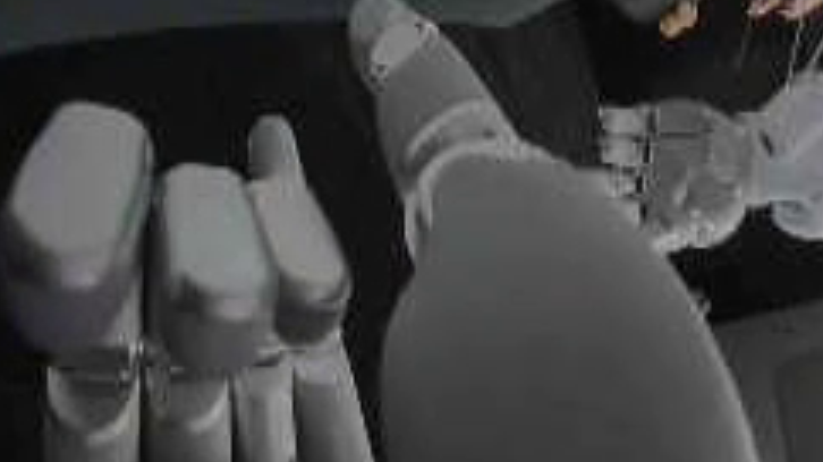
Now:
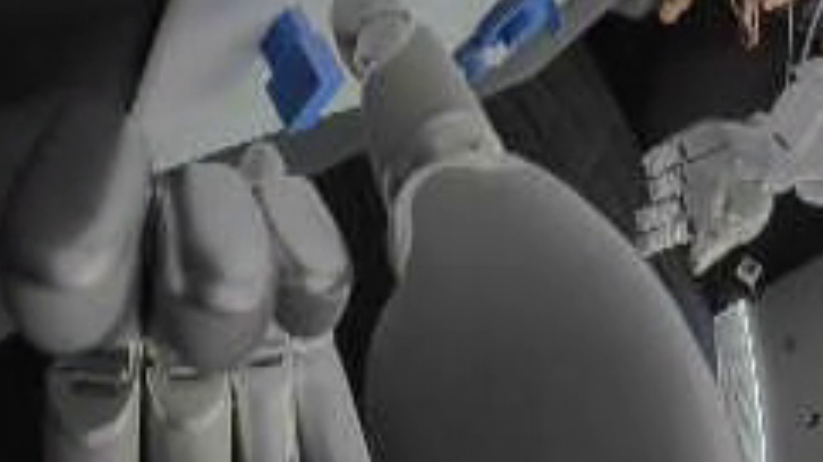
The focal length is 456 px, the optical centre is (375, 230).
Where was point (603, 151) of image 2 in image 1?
[575, 140]
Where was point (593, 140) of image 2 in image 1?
[567, 126]
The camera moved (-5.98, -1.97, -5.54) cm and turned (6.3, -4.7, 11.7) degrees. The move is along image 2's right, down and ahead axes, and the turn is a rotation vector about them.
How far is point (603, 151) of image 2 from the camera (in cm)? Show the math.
In image 1: (575, 140)
Lens distortion: too large to triangulate
Depth by eye ≈ 203.5 cm
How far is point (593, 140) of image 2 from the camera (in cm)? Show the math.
In image 1: (567, 126)
Lens distortion: too large to triangulate
Depth by eye ≈ 199.8 cm
